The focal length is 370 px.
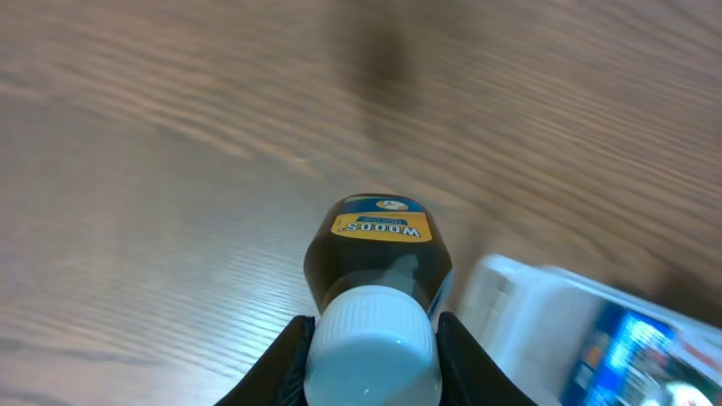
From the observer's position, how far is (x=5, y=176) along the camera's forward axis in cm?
28.2

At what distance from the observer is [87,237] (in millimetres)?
289

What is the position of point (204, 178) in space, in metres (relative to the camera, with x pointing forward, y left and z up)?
(0.292, 0.128, 0.020)

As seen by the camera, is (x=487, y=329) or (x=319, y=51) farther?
(x=487, y=329)

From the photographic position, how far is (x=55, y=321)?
0.954 ft

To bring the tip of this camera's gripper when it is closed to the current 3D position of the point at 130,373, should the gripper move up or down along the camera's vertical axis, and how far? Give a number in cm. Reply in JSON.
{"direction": "down", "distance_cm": 10.6}

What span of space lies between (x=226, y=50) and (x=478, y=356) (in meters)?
0.30

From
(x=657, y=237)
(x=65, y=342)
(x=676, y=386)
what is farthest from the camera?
(x=657, y=237)

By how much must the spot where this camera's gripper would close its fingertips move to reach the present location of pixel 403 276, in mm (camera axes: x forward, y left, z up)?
(10, -12, 13)

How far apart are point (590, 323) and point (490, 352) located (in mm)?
93

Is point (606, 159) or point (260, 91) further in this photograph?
point (606, 159)

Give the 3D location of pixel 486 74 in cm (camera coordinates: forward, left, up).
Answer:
(30.2, -10.1, 10.7)

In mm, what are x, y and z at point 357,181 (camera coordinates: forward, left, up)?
(301, 6, 19)

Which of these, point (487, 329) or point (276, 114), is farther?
point (487, 329)

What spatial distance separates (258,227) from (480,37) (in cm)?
23.9

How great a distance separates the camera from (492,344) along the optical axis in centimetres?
31.7

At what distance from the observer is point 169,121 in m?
0.29

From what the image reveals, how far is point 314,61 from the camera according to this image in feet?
0.96

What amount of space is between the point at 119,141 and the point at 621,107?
41.6 cm

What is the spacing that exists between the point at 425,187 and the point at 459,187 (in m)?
0.03

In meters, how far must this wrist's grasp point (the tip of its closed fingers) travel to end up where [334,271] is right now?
0.02

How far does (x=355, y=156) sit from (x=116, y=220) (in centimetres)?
19.8

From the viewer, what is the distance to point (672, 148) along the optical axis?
318 millimetres

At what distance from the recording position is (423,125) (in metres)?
0.30

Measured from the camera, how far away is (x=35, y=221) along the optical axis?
0.935 feet

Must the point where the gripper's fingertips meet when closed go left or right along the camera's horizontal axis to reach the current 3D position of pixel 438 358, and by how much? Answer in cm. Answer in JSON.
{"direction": "right", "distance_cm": 1.7}

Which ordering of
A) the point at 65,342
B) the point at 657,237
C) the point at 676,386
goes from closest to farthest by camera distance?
the point at 676,386 < the point at 65,342 < the point at 657,237
